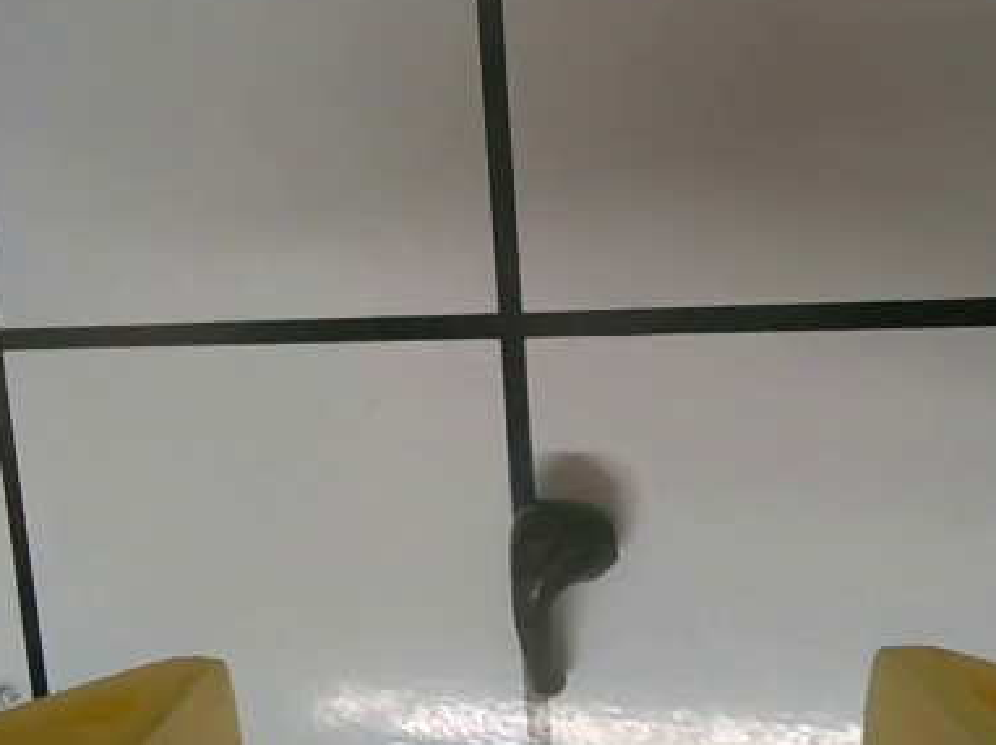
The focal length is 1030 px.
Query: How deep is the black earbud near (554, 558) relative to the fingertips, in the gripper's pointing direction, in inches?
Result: 2.2in
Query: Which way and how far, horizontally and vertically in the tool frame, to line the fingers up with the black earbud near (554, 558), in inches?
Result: right 0.1in, then down 1.1in
